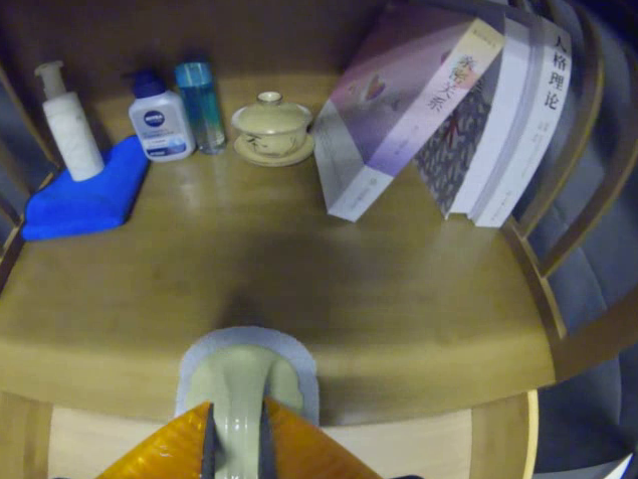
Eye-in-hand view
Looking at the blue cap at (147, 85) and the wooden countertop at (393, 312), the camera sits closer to the wooden countertop.
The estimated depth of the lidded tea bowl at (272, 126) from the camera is 30 centimetres.
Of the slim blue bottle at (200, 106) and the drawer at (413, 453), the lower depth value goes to the drawer.
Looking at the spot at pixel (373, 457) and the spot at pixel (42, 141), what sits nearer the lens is the spot at pixel (373, 457).
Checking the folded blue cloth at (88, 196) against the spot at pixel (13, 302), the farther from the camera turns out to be the folded blue cloth at (88, 196).
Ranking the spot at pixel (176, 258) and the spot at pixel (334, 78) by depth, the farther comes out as the spot at pixel (334, 78).
